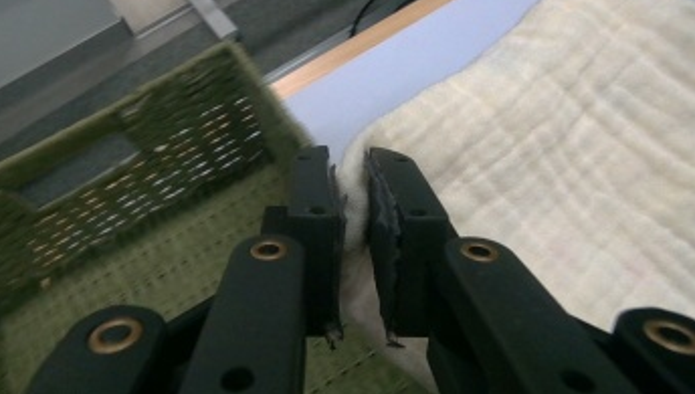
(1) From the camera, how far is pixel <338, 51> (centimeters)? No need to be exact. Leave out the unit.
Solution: 44
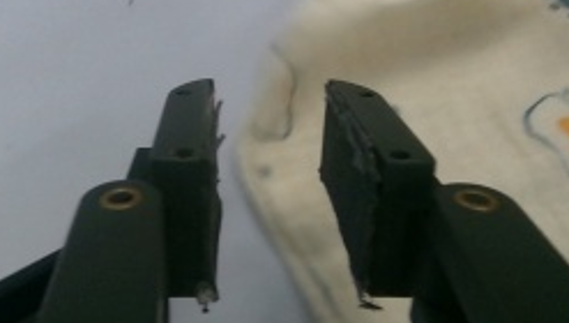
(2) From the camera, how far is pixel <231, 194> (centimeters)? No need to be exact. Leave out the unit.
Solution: 14
